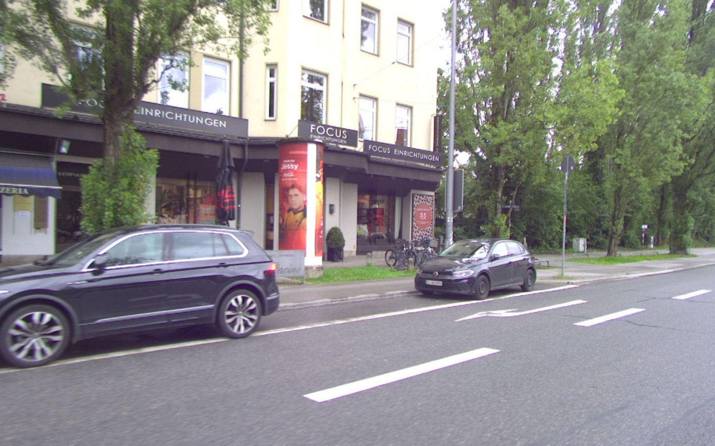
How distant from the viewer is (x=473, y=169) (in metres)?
37.7

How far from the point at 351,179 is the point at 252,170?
553 cm

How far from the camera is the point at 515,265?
516 inches

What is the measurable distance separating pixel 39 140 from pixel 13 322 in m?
12.2

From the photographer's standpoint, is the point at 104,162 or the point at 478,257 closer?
the point at 104,162

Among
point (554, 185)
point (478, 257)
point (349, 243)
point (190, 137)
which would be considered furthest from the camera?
point (554, 185)

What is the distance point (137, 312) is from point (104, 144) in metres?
6.50

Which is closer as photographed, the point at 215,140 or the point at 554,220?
the point at 215,140

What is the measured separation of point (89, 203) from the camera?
1076 centimetres

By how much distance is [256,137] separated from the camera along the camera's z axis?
20.0 meters

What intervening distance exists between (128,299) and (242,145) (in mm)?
13278

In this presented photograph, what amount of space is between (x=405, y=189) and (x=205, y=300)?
67.4 feet

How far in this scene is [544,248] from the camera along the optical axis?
35.8 metres

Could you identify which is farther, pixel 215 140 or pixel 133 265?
pixel 215 140

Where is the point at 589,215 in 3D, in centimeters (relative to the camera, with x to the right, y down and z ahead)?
(1849, -61, 4089)

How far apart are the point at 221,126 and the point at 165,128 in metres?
2.19

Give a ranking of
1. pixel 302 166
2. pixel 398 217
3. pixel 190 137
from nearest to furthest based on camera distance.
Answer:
1. pixel 302 166
2. pixel 190 137
3. pixel 398 217

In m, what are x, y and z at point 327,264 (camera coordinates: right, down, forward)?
(-1.16, 1.54, 18.81)

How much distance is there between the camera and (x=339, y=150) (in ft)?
66.1

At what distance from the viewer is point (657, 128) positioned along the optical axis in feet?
91.9

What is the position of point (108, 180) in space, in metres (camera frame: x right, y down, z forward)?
(-5.71, -0.94, 10.93)

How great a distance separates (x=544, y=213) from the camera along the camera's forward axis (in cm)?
3514

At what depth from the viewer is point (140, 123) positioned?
17328mm
